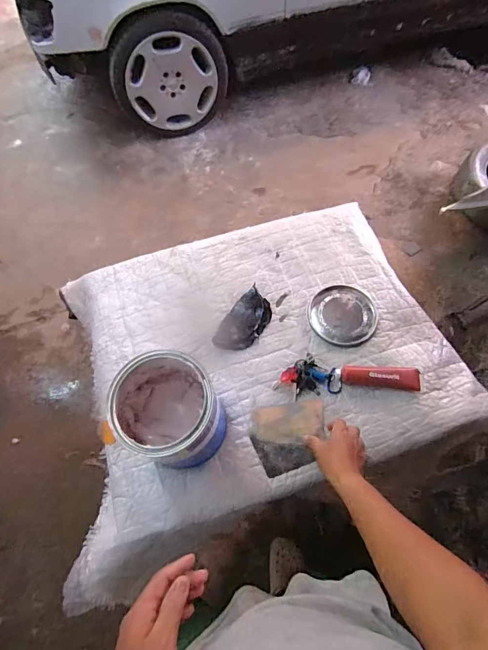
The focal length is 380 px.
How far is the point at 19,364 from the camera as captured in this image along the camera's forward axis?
1.692m

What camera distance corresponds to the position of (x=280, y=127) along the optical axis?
7.663 ft

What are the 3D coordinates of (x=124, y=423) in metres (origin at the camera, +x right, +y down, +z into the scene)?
(-0.202, 0.166, 0.650)

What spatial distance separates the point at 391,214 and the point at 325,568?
5.235ft

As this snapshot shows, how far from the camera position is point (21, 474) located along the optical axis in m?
1.518

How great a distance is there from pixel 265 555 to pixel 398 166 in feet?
6.561

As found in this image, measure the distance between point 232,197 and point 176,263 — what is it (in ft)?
4.076

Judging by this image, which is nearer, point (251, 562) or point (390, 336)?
point (390, 336)

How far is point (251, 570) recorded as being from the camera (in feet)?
4.389

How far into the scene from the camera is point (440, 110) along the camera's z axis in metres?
2.338

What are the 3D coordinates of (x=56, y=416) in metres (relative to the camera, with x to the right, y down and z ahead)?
(-0.779, 0.381, 1.594)

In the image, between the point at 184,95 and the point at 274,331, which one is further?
the point at 184,95

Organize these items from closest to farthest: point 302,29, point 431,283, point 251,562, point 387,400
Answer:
point 387,400, point 251,562, point 431,283, point 302,29

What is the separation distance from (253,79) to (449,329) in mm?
1869

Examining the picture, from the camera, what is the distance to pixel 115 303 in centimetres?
90.4

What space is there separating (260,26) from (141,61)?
685 mm

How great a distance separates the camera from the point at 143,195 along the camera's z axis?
2.154 meters

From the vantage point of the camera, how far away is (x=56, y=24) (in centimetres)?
184.2

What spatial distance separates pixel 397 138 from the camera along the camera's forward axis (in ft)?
7.206

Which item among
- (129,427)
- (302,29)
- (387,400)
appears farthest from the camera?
(302,29)

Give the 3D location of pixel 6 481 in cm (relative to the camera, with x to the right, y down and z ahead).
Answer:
(-92.7, 61.0, 150.0)

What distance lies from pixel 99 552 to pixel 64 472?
902mm
